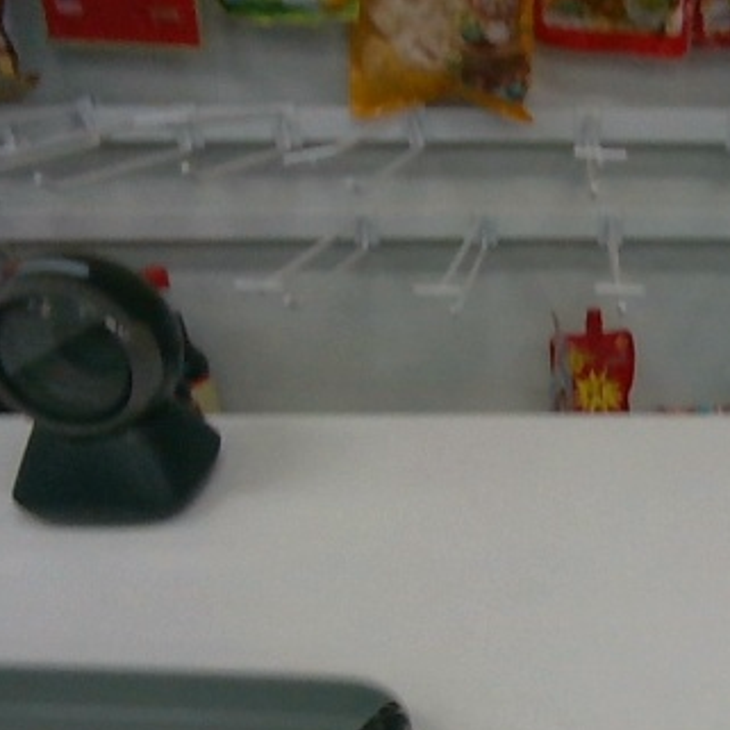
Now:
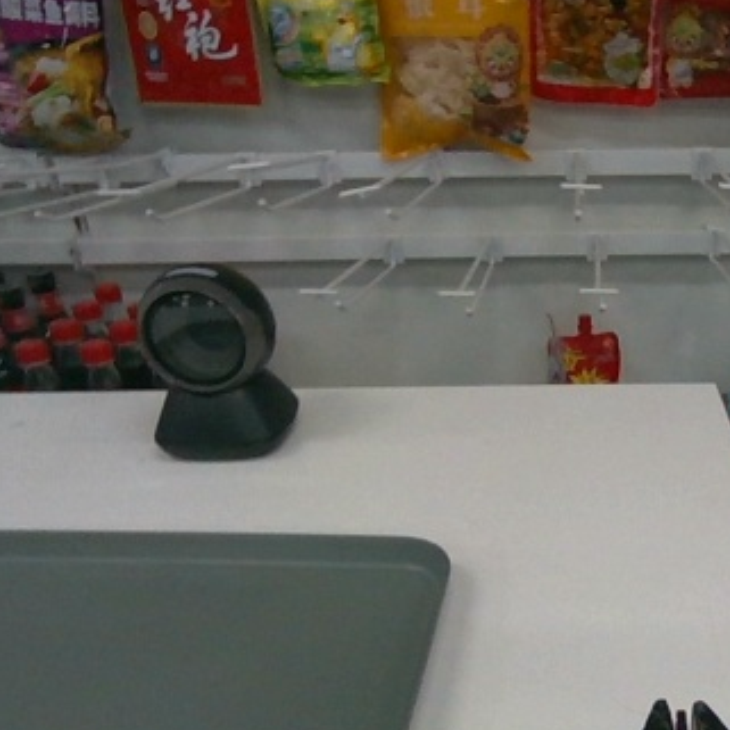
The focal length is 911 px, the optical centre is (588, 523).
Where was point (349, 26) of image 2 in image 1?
out of view
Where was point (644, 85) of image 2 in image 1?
[673, 30]
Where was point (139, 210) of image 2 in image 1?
[53, 174]
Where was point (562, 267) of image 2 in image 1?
[569, 251]
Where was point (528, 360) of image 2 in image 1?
[526, 360]
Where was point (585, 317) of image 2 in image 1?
[595, 312]
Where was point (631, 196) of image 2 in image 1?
[651, 167]
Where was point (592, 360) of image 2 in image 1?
[601, 362]
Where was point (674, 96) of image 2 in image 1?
[709, 45]
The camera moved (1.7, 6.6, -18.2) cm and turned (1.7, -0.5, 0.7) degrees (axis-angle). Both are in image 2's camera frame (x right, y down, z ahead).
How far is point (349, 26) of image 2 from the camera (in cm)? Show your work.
Same point in image 1: out of view, so can't triangulate
Estimated depth ~ 98.7 cm
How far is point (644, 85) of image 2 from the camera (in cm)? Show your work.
Same point in image 1: (673, 30)
Lens distortion: small
With the camera's turn undone = (673, 30) rotated by (-1.7, 0.5, -0.7) degrees = (674, 63)
Disparity in x = 674 - 644 = 30 px
Pixels from centre = 674 - 588 = 86 px
Depth = (focal length * move right - pixels from centre * move ahead) / disparity = (911 * 1.7 - 86 * (-18.2)) / 30 = (1548.7 - (-1565.2)) / 30 = 3113.9 / 30 = 103.8 cm
